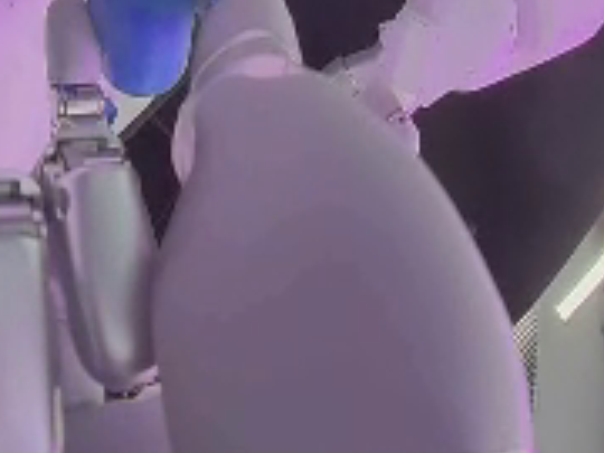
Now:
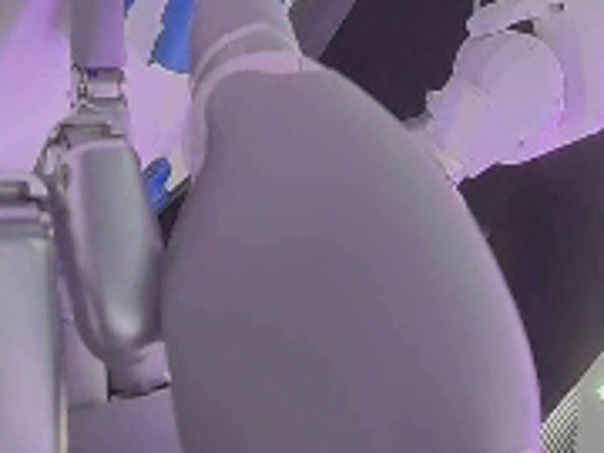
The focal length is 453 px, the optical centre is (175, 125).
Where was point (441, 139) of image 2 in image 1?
[392, 70]
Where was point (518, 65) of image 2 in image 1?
out of view
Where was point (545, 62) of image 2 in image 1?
out of view
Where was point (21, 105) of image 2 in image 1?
out of view
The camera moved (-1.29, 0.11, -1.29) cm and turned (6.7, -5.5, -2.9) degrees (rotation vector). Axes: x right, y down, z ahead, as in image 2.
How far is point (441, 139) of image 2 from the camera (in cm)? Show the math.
Same point in image 1: (392, 70)
Lens distortion: too large to triangulate
Depth by eye ≈ 34.8 cm
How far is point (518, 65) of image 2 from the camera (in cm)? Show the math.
Same point in image 1: out of view, so can't triangulate
Depth by eye ≈ 31.0 cm
